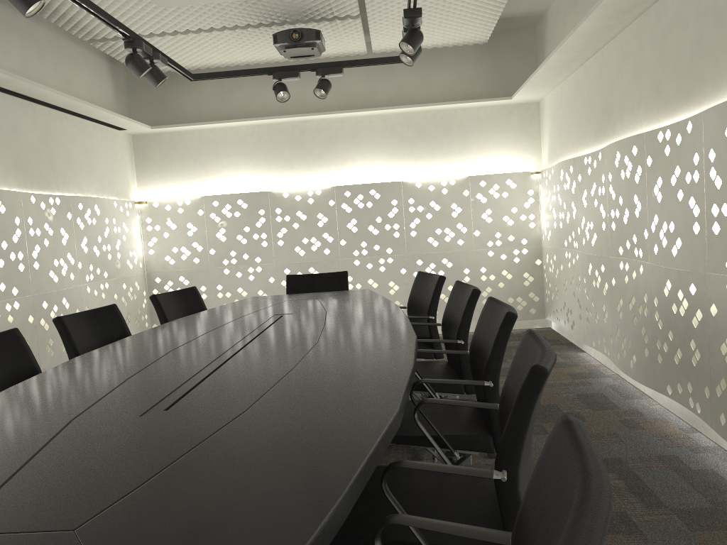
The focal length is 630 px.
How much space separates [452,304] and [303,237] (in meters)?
2.89

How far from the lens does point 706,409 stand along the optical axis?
266 centimetres

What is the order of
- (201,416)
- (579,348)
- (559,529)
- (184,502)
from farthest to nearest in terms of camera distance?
(579,348), (201,416), (184,502), (559,529)

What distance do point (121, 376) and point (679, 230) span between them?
7.71 ft

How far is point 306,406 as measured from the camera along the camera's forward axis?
1422mm

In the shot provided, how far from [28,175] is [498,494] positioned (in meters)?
3.92

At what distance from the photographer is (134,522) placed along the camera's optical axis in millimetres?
899

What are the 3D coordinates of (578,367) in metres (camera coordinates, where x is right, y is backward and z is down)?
(1.43, -4.19, 0.64)

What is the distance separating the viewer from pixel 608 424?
3.06 m

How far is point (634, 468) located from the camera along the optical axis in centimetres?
254

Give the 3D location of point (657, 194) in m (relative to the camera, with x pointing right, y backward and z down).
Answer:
(1.41, -3.01, -0.37)

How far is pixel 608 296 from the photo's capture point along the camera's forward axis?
12.6 feet

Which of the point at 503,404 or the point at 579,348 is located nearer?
the point at 503,404

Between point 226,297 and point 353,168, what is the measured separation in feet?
5.41

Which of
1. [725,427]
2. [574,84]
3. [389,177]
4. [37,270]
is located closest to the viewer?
[725,427]

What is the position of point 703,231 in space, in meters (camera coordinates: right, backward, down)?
(1.39, -2.58, -0.17)

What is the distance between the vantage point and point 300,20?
4435mm

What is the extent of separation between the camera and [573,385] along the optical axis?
12.4 ft

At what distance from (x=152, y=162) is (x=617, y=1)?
4.24 m

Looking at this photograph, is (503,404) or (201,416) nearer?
(201,416)

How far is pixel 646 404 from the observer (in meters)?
3.34

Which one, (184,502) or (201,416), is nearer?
(184,502)

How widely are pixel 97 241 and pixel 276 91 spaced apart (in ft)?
6.43
